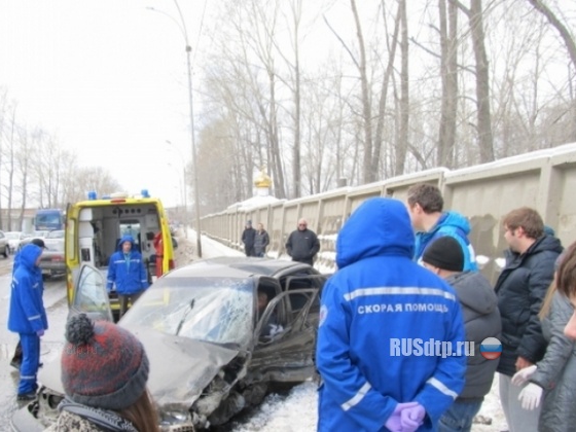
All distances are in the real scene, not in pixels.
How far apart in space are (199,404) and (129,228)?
8.50 metres

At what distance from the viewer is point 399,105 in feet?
60.1

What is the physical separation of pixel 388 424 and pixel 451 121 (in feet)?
48.6

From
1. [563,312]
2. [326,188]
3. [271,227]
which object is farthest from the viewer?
[326,188]

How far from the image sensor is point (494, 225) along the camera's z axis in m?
6.22

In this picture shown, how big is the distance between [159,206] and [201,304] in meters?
4.56

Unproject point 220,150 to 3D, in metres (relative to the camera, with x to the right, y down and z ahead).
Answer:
(-6.52, -6.31, 46.14)

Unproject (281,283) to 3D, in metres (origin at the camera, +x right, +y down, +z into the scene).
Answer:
(-0.08, 0.77, 5.51)

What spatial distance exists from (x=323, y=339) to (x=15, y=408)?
4.67m

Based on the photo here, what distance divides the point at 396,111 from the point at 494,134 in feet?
12.4

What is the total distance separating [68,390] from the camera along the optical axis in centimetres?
145

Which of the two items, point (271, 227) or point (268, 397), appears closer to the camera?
point (268, 397)

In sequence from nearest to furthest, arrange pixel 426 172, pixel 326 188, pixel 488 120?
pixel 426 172
pixel 488 120
pixel 326 188

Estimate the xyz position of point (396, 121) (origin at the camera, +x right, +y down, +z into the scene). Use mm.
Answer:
(4212, -3661, 18777)

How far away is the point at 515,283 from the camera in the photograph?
320 centimetres

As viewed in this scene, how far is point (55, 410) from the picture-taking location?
3.77 metres

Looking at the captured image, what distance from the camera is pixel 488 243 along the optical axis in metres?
6.29

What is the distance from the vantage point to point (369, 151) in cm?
2215

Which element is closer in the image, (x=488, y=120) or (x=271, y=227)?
(x=488, y=120)

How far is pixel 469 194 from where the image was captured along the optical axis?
6870 mm

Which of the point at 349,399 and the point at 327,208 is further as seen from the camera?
the point at 327,208

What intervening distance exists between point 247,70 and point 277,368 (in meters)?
28.6

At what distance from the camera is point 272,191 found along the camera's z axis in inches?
1639
